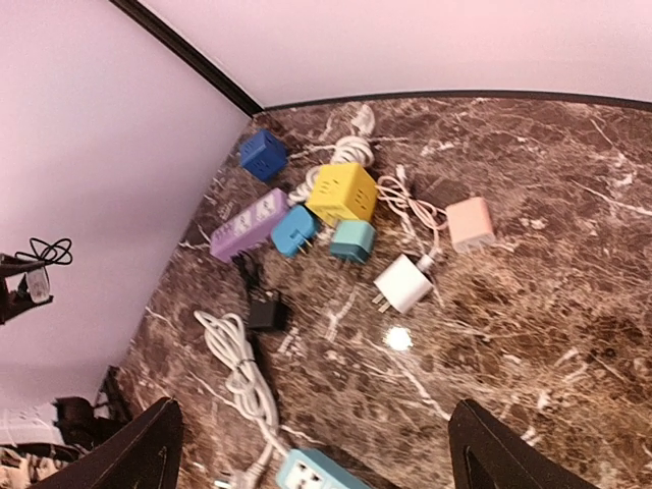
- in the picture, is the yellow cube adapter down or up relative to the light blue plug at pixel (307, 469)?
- Up
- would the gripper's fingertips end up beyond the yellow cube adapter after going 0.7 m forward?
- Yep
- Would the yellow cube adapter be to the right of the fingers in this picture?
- Yep
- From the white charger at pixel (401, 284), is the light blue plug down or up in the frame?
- Down
